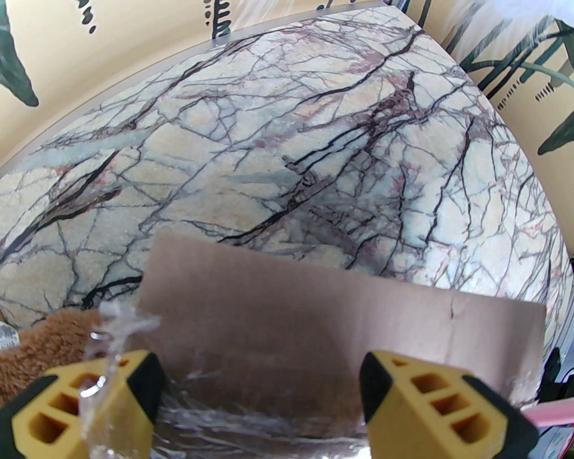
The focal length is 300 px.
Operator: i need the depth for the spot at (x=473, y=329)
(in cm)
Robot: around 10.1 centimeters
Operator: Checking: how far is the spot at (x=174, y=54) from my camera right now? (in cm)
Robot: around 33.5 centimeters
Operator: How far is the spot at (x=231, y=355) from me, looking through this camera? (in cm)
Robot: around 9.6 centimeters
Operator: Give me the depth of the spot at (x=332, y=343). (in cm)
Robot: around 9.9 centimeters
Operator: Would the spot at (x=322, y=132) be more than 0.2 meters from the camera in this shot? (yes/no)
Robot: yes
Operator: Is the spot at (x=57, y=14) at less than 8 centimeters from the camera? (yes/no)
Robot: no
